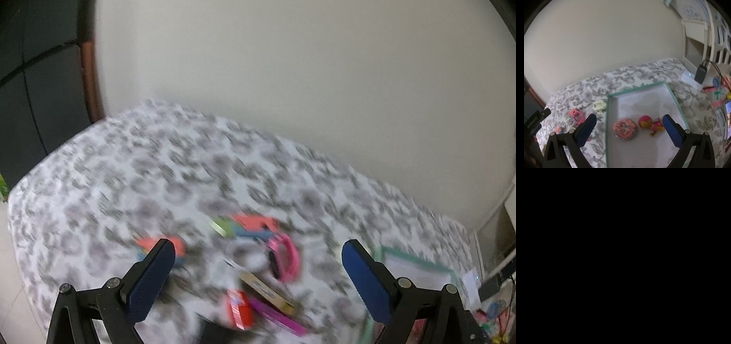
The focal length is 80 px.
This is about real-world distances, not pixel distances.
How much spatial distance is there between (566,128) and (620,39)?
1.836 ft

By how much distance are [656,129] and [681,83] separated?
9.19 inches

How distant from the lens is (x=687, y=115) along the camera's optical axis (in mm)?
201

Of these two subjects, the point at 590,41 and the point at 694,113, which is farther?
the point at 590,41

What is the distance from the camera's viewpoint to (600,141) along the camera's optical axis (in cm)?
21.8

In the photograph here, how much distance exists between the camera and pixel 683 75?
29.0 centimetres

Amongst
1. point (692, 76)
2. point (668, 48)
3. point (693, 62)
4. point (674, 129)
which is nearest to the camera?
point (674, 129)

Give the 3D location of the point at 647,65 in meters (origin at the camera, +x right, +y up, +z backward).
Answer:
(0.113, 0.155, -0.446)

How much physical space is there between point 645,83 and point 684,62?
391 mm

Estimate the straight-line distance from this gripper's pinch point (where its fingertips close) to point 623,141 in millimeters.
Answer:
137

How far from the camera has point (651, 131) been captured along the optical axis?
20.4 cm

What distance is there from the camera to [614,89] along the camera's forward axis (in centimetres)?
37.4

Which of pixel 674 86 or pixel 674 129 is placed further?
pixel 674 86

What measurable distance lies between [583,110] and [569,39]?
0.478m

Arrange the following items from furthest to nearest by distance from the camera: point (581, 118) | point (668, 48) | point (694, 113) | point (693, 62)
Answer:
point (693, 62) > point (668, 48) > point (581, 118) > point (694, 113)

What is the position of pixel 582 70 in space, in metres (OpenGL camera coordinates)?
(-0.348, 0.152, -0.512)

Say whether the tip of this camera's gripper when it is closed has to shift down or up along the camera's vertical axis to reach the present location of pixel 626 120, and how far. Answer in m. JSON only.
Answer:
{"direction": "down", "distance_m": 0.048}

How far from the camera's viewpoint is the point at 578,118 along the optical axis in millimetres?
302

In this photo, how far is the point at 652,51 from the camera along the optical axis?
43.8 centimetres

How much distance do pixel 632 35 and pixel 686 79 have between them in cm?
36.3

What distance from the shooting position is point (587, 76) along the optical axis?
21.60 inches

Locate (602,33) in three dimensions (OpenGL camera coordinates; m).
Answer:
(-0.155, 0.331, -0.354)

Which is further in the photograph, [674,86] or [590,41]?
[590,41]

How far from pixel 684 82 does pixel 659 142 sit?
0.892ft

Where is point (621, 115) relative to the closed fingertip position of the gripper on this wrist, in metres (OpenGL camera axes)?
(-0.026, -0.048, -0.138)

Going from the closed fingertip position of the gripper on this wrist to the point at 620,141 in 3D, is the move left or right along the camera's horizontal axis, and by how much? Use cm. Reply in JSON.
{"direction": "left", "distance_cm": 2.8}

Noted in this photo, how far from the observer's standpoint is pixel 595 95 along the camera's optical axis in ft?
1.252
